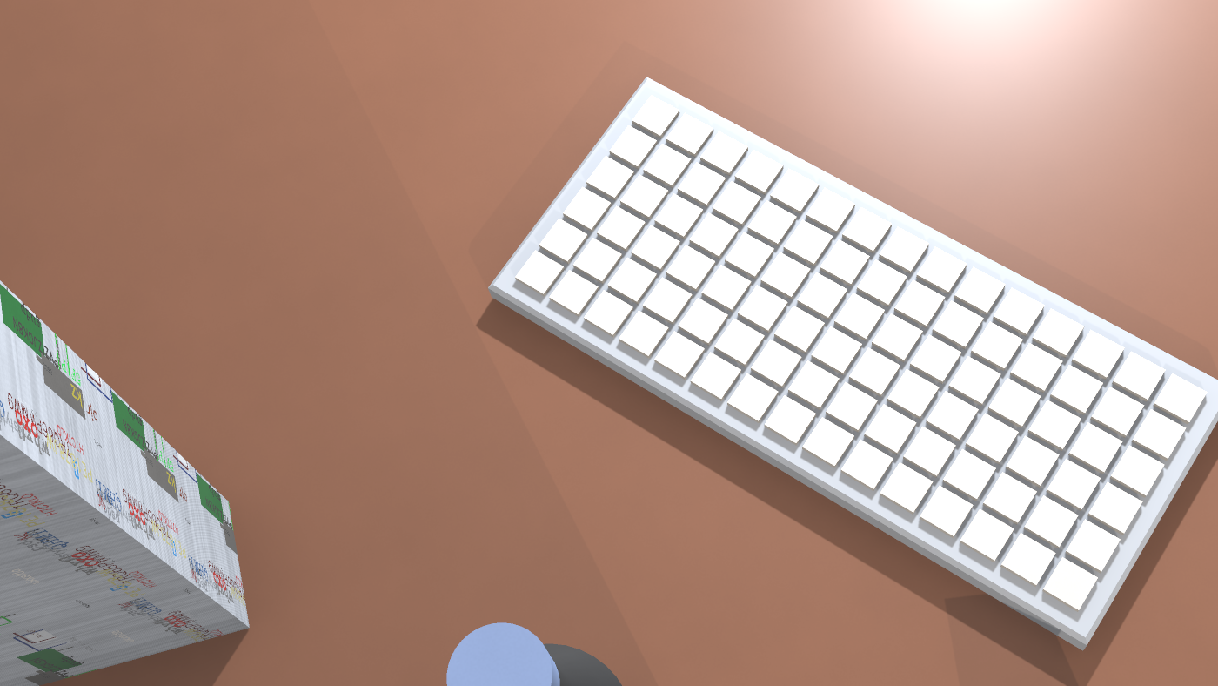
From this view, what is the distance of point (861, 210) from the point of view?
0.751 metres

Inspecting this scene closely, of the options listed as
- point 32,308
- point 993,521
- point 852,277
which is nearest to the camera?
point 993,521

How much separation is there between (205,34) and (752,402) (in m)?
0.346

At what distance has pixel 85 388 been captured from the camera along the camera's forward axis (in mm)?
587

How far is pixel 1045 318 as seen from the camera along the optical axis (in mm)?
722

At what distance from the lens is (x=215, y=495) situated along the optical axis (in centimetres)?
72.5

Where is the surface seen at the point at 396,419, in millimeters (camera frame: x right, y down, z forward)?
(-96, 34, 753)

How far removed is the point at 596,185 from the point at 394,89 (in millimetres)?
124

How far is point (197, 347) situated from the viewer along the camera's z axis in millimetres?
778

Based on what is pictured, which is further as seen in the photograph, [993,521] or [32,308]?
[32,308]

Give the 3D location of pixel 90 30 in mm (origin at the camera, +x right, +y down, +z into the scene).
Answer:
(-266, -160, 855)

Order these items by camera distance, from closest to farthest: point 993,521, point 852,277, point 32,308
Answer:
point 993,521, point 852,277, point 32,308

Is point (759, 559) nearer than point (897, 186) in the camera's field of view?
Yes

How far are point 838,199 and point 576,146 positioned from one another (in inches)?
5.13

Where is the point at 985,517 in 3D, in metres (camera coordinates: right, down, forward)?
(0.156, 0.072, 0.690)

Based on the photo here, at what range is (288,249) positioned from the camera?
793 millimetres

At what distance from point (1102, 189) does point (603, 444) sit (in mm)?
256

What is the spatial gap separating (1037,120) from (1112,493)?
0.618ft

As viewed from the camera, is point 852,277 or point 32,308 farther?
point 32,308

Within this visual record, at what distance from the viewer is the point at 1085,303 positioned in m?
0.741

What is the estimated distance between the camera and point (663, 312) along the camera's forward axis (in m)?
0.741

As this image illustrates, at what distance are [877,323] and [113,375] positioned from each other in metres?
0.352

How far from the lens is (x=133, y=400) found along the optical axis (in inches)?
30.33
